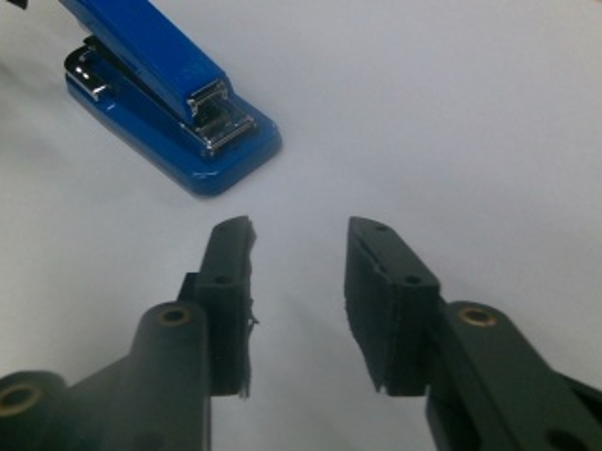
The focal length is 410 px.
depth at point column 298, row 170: 7.1 inches
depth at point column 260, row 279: 5.8 inches
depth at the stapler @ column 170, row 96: 6.4 inches
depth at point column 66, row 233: 6.4 inches
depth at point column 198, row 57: 6.6 inches
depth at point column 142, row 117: 7.3 inches
